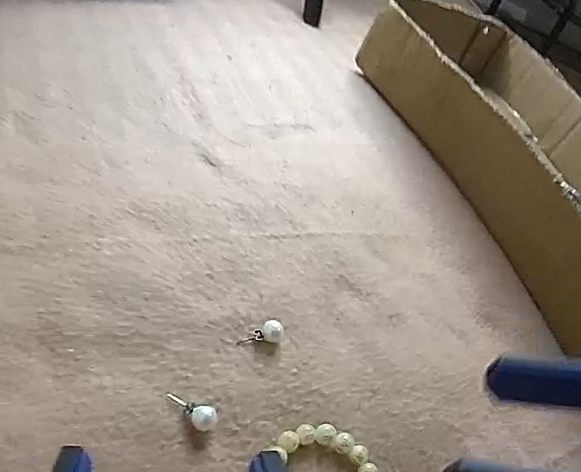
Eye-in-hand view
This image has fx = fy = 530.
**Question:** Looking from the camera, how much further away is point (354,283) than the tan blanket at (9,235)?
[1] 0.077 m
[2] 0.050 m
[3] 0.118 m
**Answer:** 2

